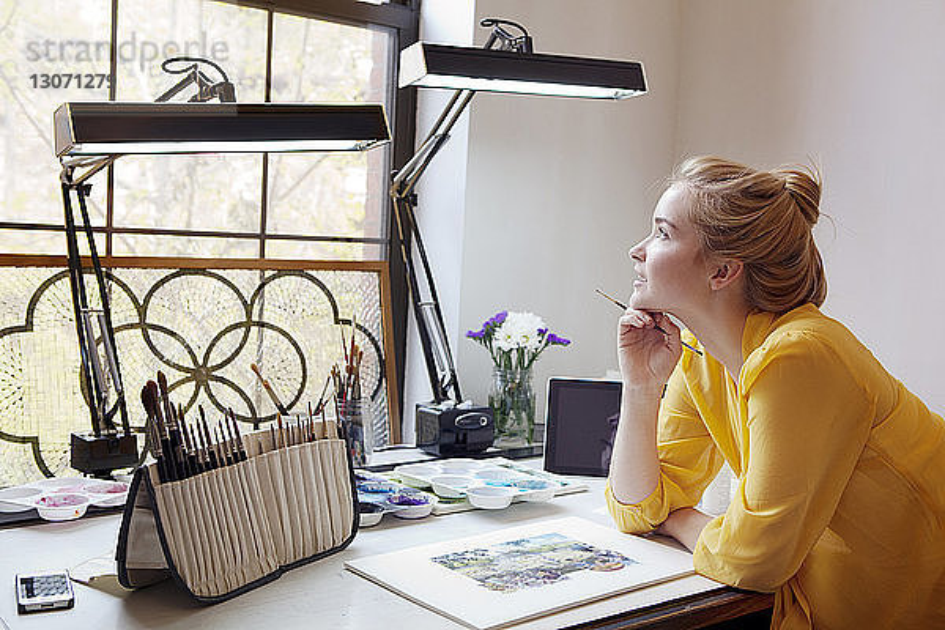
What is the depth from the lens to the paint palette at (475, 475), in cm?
172.3
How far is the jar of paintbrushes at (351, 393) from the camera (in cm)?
186.3
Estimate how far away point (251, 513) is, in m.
1.248
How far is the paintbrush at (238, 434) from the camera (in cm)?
128.6
